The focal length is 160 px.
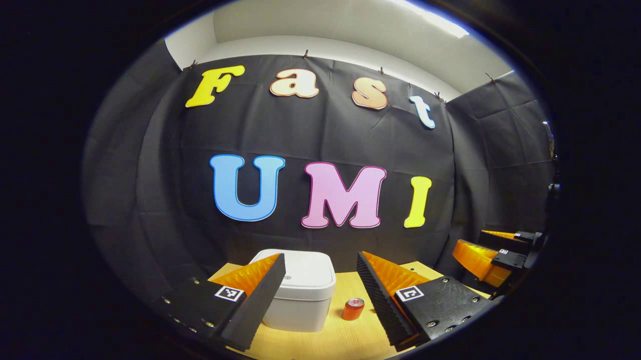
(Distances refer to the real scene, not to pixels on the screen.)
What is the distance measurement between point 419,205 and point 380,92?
0.723 metres

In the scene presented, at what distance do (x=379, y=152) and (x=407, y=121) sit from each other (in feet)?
0.968

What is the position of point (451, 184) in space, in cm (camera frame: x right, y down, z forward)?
(79.4, -1.0, 73.8)

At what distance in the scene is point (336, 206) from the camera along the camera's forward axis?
0.668 m

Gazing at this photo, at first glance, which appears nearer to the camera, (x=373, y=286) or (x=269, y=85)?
(x=373, y=286)

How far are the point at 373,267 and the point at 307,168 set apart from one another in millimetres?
572

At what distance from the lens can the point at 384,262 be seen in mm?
120

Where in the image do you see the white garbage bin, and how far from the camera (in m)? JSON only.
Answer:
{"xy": [305, 295], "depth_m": 0.247}

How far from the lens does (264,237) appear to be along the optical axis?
2.121ft

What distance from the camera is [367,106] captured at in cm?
68.8

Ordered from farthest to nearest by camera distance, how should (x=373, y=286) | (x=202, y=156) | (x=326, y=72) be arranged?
(x=326, y=72), (x=202, y=156), (x=373, y=286)

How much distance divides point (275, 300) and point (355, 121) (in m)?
0.799

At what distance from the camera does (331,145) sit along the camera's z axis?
669 millimetres

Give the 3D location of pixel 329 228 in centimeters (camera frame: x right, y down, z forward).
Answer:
(3.6, 21.1, 67.4)

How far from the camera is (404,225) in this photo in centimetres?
70.9

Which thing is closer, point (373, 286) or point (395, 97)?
point (373, 286)

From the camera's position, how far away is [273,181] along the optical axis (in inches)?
25.07

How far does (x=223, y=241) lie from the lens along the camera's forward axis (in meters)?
0.624
